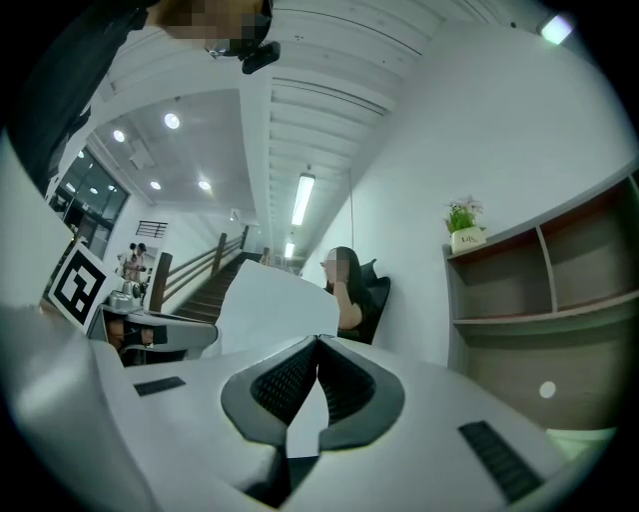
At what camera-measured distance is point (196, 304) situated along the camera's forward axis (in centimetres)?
229.1

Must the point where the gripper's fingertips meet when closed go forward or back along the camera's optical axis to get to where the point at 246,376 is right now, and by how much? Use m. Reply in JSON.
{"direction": "back", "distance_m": 0.053}

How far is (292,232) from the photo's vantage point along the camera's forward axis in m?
3.74

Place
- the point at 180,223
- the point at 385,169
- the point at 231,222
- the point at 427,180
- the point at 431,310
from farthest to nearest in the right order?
the point at 231,222 → the point at 180,223 → the point at 385,169 → the point at 427,180 → the point at 431,310

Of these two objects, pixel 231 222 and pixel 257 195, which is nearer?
pixel 257 195

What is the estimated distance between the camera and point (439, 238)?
23.88 inches

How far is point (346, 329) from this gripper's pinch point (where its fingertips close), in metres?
0.58

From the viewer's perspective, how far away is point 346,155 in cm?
180.9

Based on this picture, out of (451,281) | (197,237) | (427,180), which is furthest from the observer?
(197,237)

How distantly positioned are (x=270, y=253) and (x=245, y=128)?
119.71 inches

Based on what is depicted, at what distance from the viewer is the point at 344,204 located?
198.8 centimetres

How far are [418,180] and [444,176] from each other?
193mm

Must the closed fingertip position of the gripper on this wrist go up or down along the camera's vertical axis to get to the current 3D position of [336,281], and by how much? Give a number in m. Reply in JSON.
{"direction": "down", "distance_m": 0.063}

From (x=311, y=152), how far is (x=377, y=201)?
1.27 metres

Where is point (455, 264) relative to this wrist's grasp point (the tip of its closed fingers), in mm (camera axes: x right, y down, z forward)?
(510, -30, 339)

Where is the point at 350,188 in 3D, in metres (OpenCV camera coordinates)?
(0.412, -0.913, 1.851)

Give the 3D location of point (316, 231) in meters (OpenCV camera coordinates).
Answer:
(-0.086, -0.651, 3.639)

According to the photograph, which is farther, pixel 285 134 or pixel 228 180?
pixel 228 180

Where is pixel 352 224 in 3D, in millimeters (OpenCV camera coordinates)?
(376, -379, 1651)

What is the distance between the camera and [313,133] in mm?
1543

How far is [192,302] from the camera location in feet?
7.46

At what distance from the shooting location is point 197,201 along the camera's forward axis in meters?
2.72

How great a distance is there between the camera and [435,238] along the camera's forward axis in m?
0.63

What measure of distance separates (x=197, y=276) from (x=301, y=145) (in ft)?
10.04

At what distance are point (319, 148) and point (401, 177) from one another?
1.33 metres

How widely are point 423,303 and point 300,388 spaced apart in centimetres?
77.5
